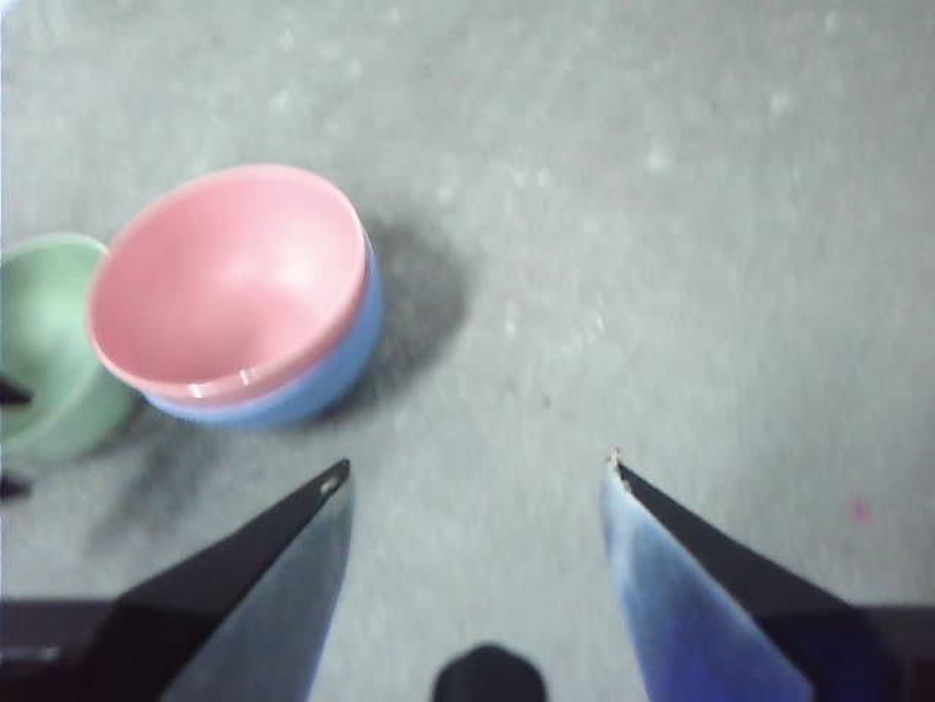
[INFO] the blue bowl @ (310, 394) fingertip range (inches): 8
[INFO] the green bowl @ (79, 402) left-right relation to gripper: left
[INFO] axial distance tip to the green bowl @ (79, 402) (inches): 8
